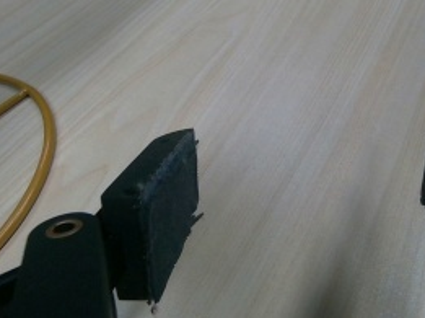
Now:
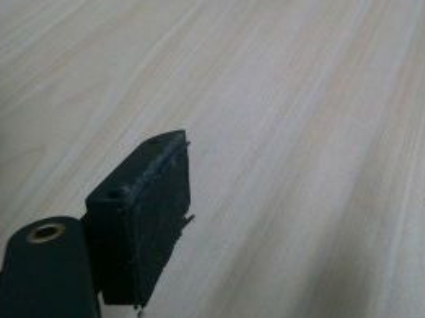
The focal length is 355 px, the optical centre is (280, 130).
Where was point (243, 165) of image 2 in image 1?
[280, 181]
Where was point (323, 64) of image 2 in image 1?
[349, 87]
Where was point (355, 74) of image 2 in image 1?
[380, 95]
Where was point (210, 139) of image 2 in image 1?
[250, 158]
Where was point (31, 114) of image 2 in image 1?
[94, 138]
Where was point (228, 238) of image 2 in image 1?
[269, 246]
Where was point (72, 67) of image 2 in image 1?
[127, 96]
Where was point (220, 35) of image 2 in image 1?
[255, 63]
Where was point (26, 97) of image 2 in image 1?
[90, 123]
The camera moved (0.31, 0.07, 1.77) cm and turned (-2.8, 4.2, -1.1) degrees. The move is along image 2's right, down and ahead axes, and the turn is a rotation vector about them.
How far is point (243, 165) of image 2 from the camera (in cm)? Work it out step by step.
In image 1: (280, 181)
Lens distortion: small
With the camera's turn undone = (280, 181) rotated by (2.8, -4.2, 1.1) degrees = (253, 163)
Parallax in x = 253 − 243 = 10 px
Pixels from centre = 253 − 280 = -27 px
Depth = (focal length × move right − pixels from centre × move ahead) ÷ parallax = (355 × 0.31 − (-27) × 1.77) ÷ 10 = (110.05 − (-47.79)) ÷ 10 = 157.84 ÷ 10 = 15.8 cm
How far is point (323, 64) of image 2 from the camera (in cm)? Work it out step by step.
In image 1: (349, 87)
Lens distortion: small
With the camera's turn undone = (349, 87) rotated by (2.8, -4.2, 1.1) degrees = (324, 71)
Parallax in y = 71 − 64 = 7 px, too small to triangulate
Depth by eye ≈ 18.4 cm
